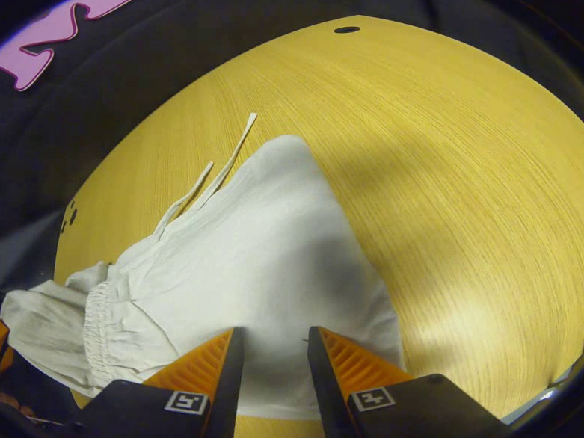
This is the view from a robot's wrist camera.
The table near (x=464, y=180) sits 14.0 cm from the camera.
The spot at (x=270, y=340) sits 13.8 cm from the camera.
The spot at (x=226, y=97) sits 31.9 cm from the camera.
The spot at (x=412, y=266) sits 13.5 cm from the camera.
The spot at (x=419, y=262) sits 13.4 cm from the camera.
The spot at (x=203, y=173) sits 25.0 cm from the camera.
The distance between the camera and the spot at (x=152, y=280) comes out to 20.8 cm.
